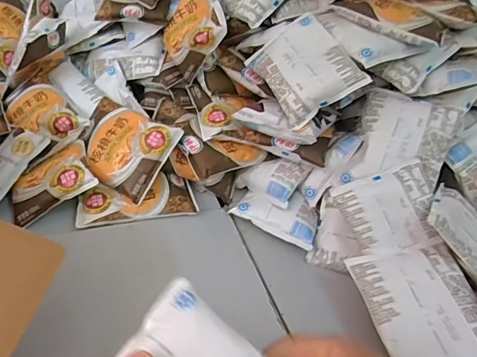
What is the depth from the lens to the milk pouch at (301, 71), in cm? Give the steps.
Edge pixels: (285, 26), (339, 100)
True span across the view ≈ 10.4 cm
Apparent span = √((339 - 285)² + (100 - 26)²) = 92 px
Focal length ≈ 440 px
Depth = focal length · true span / apparent span = 440 · 10.4 / 92 = 49.7 cm
